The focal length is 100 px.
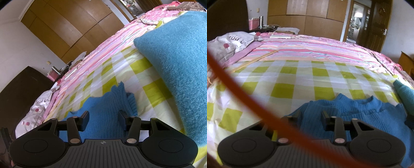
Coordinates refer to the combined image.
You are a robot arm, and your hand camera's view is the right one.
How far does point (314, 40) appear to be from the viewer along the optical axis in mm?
771

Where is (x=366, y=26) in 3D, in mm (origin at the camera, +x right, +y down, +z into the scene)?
(1834, -2088, 2282)

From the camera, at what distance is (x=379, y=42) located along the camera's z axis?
180.0cm

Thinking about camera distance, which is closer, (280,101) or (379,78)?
(280,101)

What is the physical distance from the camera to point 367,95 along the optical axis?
276 millimetres

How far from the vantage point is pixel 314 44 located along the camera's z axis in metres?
0.666

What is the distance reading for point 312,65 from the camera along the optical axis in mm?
388

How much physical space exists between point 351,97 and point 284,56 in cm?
37.4

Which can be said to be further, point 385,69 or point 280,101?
point 385,69

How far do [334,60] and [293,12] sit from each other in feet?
5.974

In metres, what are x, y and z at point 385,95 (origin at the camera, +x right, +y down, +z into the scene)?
(0.283, 0.020, 0.291)

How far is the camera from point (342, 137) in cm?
6.2

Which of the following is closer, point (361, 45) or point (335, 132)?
point (335, 132)

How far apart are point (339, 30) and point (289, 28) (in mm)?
1186

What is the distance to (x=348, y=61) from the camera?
0.486 m

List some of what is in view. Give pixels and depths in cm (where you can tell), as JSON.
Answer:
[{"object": "teal cloth", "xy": [404, 93]}, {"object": "blurred orange cord", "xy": [238, 93]}, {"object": "sweater", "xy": [355, 112], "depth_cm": 20.4}]

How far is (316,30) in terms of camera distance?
1.775m

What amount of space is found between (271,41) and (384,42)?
8.120 ft
